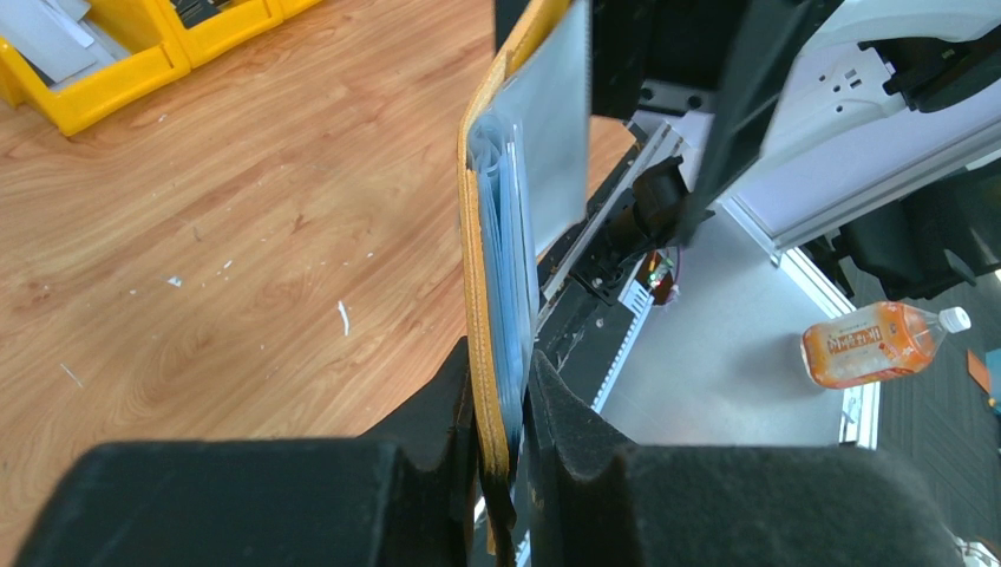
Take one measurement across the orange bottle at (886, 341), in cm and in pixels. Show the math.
Actual span ≈ 10.5 cm
Opposite edges: (878, 302), (895, 377)
Span in pixels = √((895 - 878)² + (377 - 302)²) = 77 px
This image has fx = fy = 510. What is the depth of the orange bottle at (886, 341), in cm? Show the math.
Depth = focal length · actual span / span in pixels = 510 · 10.5 / 77 = 69.5 cm
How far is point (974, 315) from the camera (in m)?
3.424
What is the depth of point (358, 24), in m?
0.613
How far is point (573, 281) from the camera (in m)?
0.621
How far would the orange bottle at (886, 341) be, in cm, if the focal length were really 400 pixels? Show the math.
Depth = focal length · actual span / span in pixels = 400 · 10.5 / 77 = 54.5 cm
